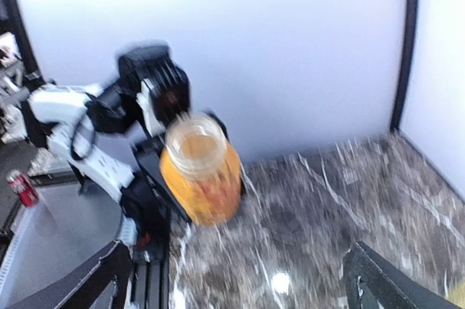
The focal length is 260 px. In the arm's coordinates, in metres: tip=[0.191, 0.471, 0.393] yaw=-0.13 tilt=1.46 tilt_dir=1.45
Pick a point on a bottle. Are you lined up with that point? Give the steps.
Bottle: at (201, 167)
Going straight down, the gripper lands: below the picture
Gap right in the picture ≈ -0.026 m
Gap up in the picture ≈ 0.075 m
Picture right, in the arm's axes = (cos(yaw), sin(yaw)) = (cos(-0.13), sin(-0.13)) = (0.992, -0.130)
Picture up, in the arm's axes = (-sin(yaw), cos(yaw)) = (0.130, 0.992)
Move = gap right × picture right + gap up × picture up = -0.026 × (0.992, -0.130) + 0.075 × (0.130, 0.992) = (-0.016, 0.078) m
Target = tip + move = (0.191, 0.471) + (-0.016, 0.078) = (0.175, 0.549) m
Length of the move = √((-0.016)² + 0.078²) = 0.080 m
Lined up (within 0.02 m)? 0.080 ≥ 0.02, so no
